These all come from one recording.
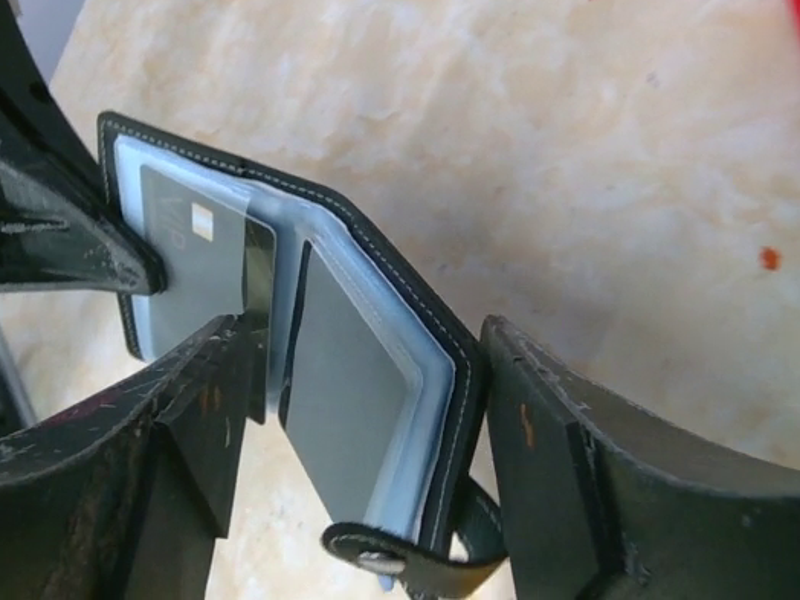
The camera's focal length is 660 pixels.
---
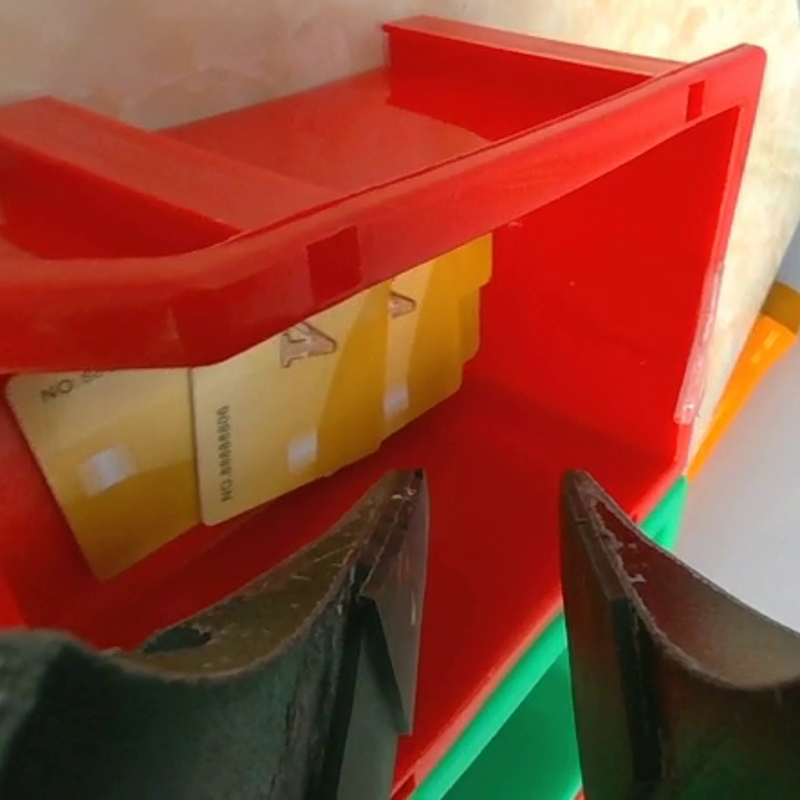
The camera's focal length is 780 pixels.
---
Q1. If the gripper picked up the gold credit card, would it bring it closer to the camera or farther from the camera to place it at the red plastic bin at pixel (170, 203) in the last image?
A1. Closer.

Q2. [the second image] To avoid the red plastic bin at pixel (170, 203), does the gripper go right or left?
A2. Right.

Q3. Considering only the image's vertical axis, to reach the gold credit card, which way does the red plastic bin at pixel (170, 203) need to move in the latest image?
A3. Down.

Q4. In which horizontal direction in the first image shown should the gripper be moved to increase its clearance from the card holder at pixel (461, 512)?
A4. Left.

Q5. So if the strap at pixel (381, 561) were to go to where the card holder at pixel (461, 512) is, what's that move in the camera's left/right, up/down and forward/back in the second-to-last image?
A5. 1.8 centimeters right, 0.7 centimeters up, 0.7 centimeters forward.

